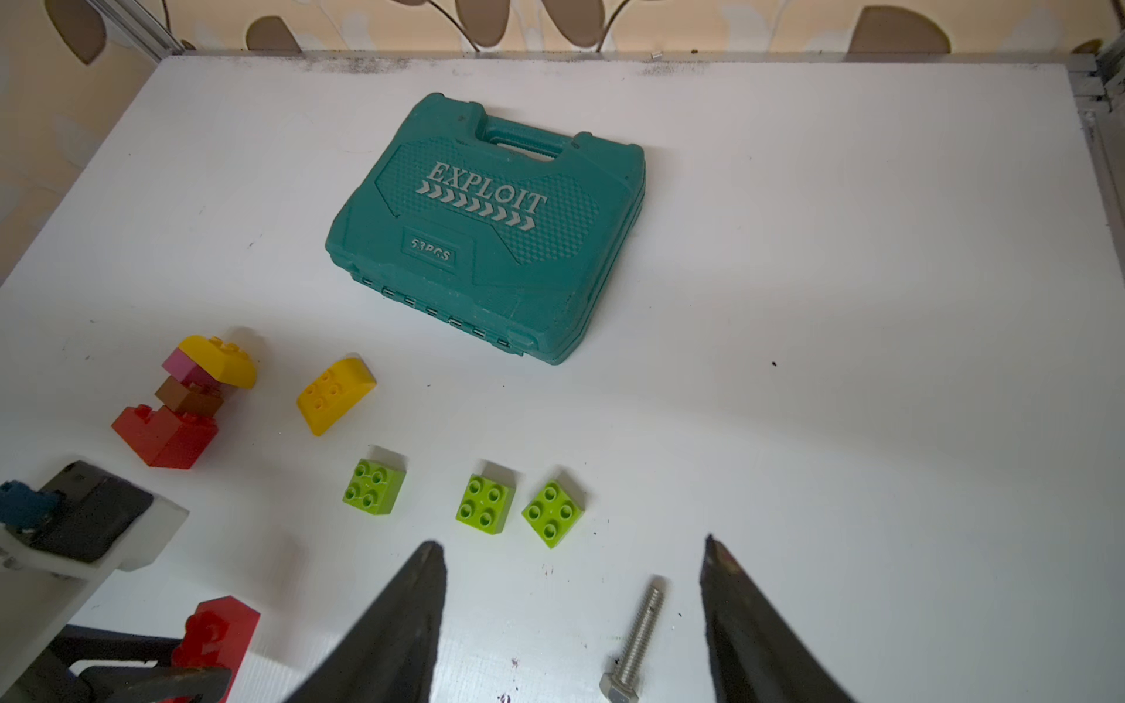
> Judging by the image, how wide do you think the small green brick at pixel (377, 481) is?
0.038 metres
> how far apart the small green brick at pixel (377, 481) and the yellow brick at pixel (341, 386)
0.086 metres
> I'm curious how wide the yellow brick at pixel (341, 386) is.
0.036 metres
